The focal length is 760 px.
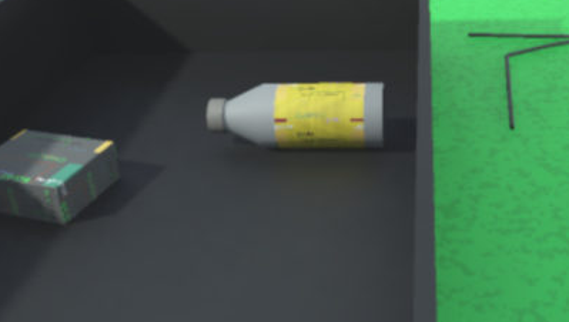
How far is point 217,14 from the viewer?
854 mm

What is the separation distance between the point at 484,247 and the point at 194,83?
39.2 centimetres

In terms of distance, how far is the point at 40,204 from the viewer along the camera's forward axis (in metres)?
0.591

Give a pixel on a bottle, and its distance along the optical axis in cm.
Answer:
(304,114), 62.7 cm

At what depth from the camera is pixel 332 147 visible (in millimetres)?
658

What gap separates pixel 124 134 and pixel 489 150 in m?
0.330

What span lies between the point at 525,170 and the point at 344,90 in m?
0.161

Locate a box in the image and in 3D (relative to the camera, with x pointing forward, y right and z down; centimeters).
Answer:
(42,175), at (59.3, -18.1, 1.0)

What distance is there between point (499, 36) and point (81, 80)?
18.44 inches

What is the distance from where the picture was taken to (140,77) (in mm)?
831

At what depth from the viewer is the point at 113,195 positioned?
62.2 cm

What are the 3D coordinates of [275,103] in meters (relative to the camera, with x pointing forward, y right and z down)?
(0.633, -0.007, -0.048)

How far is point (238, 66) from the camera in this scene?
83.6cm

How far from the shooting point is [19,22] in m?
0.744

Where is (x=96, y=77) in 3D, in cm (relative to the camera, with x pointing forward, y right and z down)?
(84.1, -20.3, -9.2)

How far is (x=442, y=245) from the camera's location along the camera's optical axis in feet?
1.732
